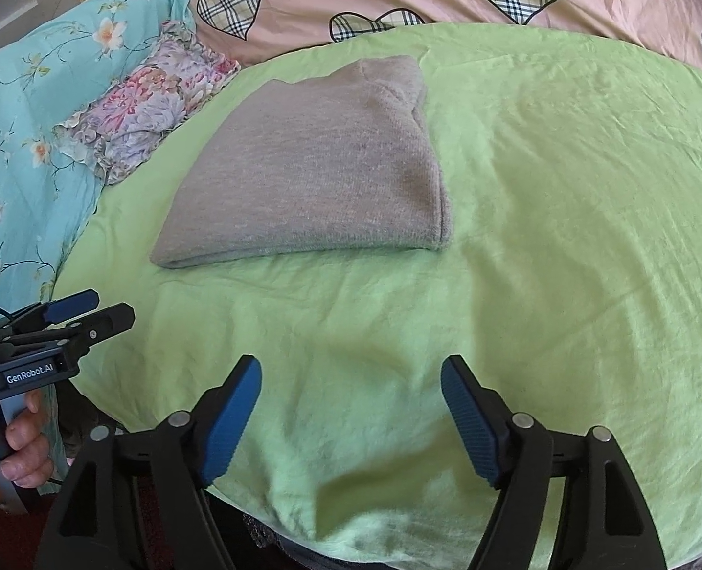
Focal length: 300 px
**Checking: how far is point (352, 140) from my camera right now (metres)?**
Close to 0.183 m.

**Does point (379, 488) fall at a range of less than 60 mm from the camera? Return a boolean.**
false

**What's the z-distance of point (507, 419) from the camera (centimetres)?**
Roughly 7.2 cm from the viewpoint.

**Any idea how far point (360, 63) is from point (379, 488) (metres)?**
Roughly 0.370 m.

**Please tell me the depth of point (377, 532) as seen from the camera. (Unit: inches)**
Its depth is about 3.8 in.

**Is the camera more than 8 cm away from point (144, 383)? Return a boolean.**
true

